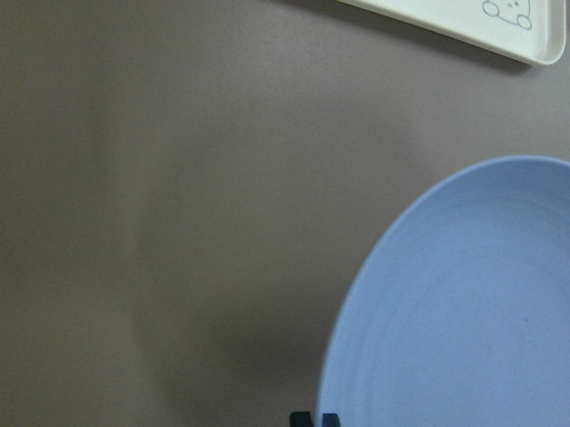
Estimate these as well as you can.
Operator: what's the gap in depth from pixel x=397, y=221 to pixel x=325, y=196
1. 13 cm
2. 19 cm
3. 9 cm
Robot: 3. 9 cm
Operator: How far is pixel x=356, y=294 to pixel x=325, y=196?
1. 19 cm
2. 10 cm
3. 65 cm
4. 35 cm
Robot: 2. 10 cm
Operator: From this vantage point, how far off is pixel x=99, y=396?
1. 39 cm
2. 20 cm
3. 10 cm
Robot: 2. 20 cm
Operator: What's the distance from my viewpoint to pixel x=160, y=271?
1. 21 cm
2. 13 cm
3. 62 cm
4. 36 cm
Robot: 1. 21 cm
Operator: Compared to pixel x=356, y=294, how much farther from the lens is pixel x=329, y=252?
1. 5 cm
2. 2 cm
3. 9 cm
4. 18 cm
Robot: 3. 9 cm
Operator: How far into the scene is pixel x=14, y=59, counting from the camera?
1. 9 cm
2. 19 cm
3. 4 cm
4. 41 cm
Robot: 2. 19 cm
